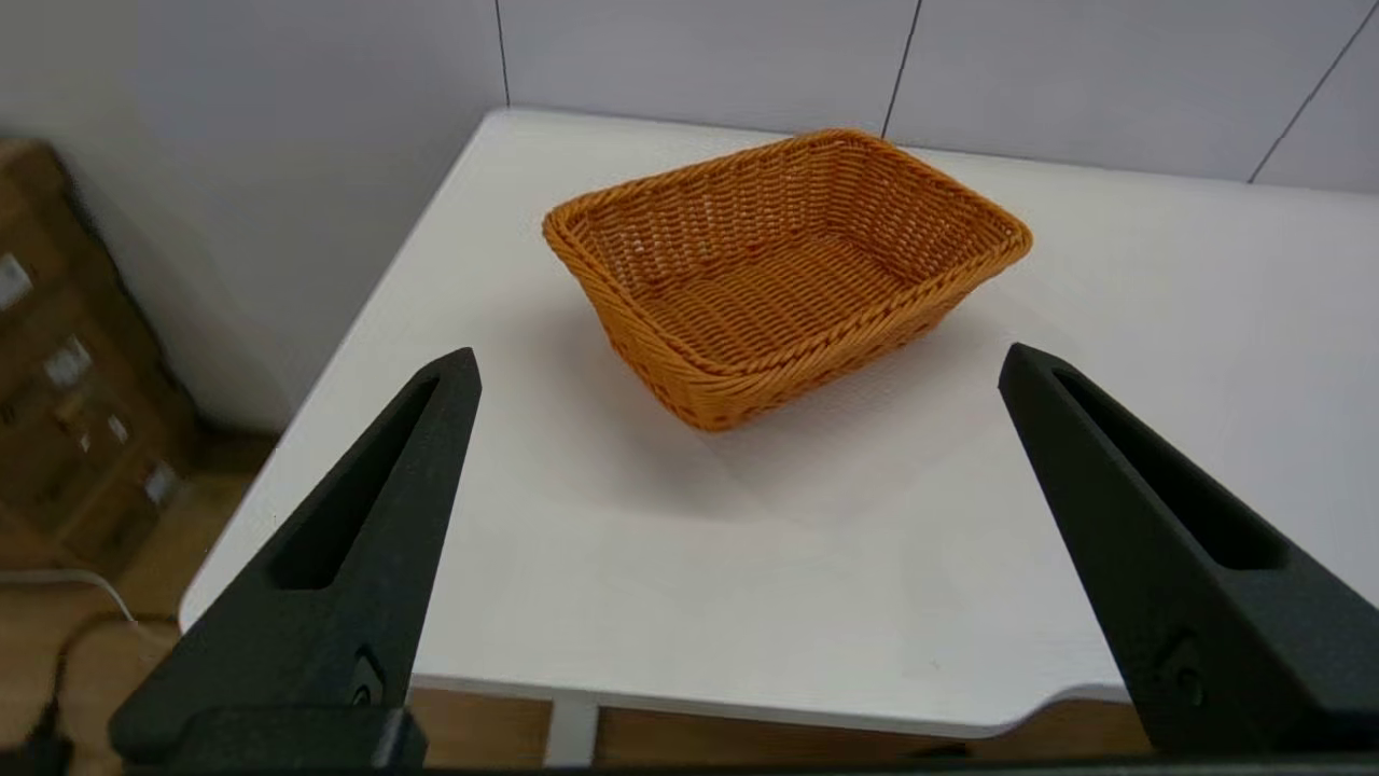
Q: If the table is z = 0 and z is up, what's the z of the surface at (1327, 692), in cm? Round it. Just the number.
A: 27
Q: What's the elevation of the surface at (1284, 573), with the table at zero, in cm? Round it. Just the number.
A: 27
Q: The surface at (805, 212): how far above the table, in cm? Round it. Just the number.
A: 3
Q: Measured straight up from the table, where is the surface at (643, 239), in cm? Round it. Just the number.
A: 5
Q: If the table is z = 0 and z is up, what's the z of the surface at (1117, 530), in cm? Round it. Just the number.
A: 26
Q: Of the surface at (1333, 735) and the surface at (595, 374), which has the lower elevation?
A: surface at (595, 374)
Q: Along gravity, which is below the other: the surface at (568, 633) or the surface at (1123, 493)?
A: surface at (568, 633)
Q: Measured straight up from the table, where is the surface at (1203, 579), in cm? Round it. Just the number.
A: 27
